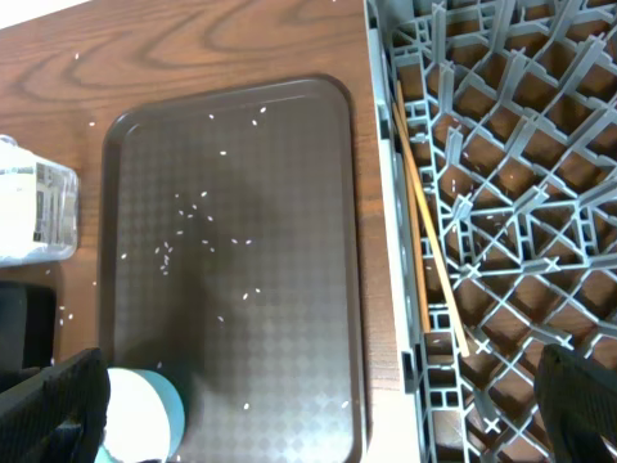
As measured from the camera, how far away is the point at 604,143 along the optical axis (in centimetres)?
35.3

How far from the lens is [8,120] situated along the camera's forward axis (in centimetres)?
57.7

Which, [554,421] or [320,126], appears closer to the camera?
[554,421]

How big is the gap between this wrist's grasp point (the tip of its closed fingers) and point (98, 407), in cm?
4.8

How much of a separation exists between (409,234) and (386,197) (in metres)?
0.065

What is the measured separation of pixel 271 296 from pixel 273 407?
0.109 metres

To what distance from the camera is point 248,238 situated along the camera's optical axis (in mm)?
447

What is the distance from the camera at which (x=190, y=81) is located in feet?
1.639

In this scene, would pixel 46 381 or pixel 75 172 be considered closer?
pixel 46 381

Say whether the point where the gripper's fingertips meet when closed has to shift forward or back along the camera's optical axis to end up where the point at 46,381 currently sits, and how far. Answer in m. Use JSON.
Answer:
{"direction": "back", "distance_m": 0.018}

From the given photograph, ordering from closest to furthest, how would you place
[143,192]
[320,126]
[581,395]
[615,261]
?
[581,395] → [615,261] → [320,126] → [143,192]

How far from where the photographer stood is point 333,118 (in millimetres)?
437

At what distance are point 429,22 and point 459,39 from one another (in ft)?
0.112

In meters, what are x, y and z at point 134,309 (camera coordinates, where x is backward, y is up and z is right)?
(-0.478, -0.088, -0.196)

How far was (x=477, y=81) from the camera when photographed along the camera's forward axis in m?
0.383

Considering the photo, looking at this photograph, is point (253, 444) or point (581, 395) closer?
point (581, 395)

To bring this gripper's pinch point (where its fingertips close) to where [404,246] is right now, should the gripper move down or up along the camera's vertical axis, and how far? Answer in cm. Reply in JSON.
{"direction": "up", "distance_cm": 2.3}

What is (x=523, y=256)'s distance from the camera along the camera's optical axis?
360 mm

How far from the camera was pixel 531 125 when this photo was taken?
1.053 feet

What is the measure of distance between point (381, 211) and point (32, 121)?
0.481 meters

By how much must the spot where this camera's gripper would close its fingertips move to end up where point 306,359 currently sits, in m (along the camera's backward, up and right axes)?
(-0.318, -0.092, -0.005)

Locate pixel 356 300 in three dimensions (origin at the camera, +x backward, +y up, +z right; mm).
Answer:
(-404, -67, 47)

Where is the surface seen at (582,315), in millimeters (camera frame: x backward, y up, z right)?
(-340, -71, 231)

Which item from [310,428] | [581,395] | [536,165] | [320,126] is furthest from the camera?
[320,126]

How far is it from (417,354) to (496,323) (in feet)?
0.282

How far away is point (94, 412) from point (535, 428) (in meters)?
0.372

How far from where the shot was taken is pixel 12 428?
0.223 feet
